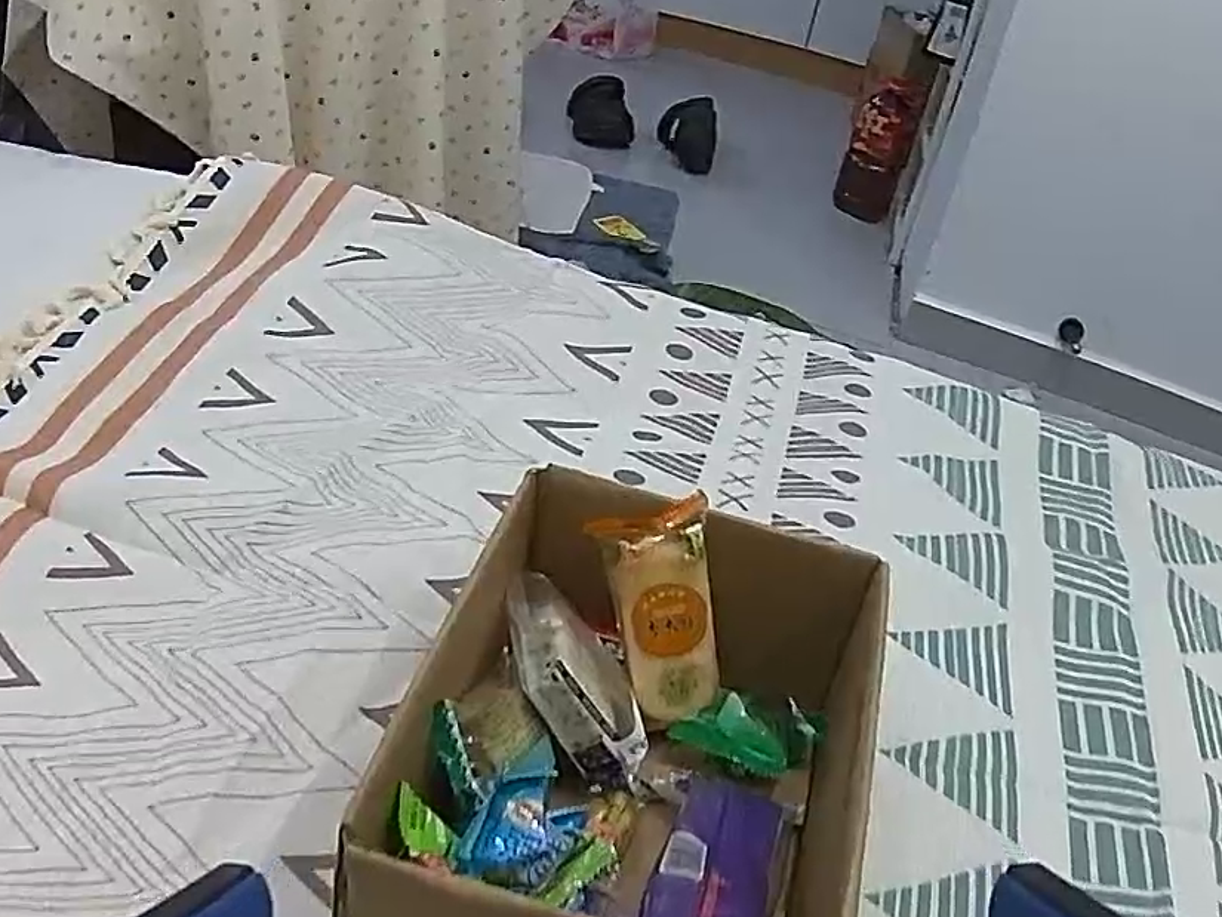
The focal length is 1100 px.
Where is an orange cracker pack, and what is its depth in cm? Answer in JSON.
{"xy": [659, 618], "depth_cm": 43.7}
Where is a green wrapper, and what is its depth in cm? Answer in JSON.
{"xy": [745, 734], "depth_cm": 43.3}
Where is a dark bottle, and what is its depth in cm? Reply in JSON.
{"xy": [879, 134], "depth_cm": 186.6}
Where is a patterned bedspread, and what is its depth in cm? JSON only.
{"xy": [131, 541], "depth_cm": 51.7}
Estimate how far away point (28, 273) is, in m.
0.66
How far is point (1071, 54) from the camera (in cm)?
134.0
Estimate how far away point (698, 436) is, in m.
0.66
